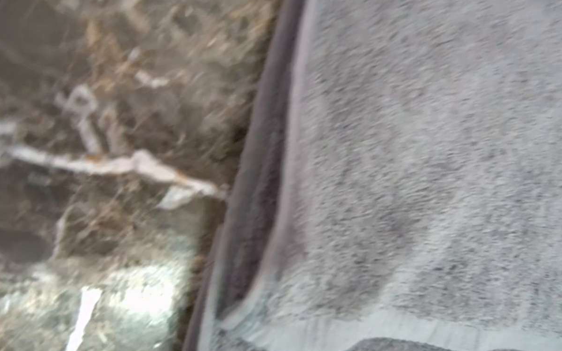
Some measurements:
What's the distance from my viewpoint to point [484, 194]? Answer in a sentence.
Answer: It's roughly 16.4cm from the lens.
does point [160, 228] exceed 6cm in distance from the camera
(yes/no)
Answer: Yes
Tell me how far into the scene point [175, 0] sits, measured from the camera. Tell me briefly.
Answer: About 11.1cm.
